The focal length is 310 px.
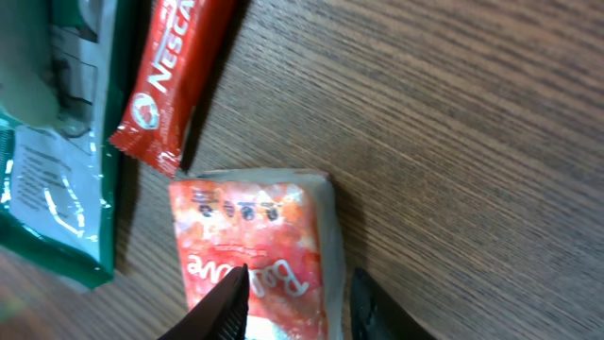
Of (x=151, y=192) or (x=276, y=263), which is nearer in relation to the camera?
(x=276, y=263)

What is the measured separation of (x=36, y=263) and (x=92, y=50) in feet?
0.383

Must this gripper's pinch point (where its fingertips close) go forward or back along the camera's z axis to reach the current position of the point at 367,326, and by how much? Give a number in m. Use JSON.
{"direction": "back", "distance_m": 0.023}

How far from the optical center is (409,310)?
0.358 ft

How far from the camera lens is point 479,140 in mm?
91

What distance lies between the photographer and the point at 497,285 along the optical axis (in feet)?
0.318

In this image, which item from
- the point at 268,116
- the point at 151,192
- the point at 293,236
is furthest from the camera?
the point at 151,192

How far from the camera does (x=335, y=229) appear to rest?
0.349 feet

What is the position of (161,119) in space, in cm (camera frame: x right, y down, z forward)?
(-5.3, -1.9, 11.9)

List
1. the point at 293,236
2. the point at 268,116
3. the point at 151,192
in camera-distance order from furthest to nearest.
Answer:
the point at 151,192 > the point at 268,116 > the point at 293,236

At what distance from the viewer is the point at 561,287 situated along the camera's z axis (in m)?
0.091

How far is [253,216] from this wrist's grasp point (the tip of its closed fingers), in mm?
25

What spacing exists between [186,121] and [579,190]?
13.0 centimetres

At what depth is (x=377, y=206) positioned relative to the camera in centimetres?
10.6

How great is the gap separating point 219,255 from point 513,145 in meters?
0.096

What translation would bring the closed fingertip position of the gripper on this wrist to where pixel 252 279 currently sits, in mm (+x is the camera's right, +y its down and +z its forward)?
(-15, 0, 4)

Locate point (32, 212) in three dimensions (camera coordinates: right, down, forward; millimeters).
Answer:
(-140, 23, 159)

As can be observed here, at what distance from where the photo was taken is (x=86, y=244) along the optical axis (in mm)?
153

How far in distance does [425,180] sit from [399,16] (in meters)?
0.051

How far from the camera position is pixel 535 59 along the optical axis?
8.2 cm

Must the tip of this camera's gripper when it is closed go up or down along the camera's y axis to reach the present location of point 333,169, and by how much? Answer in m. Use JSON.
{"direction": "up", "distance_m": 0.035}

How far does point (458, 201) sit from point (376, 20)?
6.2 centimetres

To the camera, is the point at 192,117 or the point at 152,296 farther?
the point at 152,296

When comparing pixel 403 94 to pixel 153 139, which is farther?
pixel 153 139

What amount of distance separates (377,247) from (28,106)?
14.2cm

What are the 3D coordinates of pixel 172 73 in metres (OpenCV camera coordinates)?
(-0.047, -0.035, 0.112)

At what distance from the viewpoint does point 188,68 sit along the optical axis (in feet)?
0.362
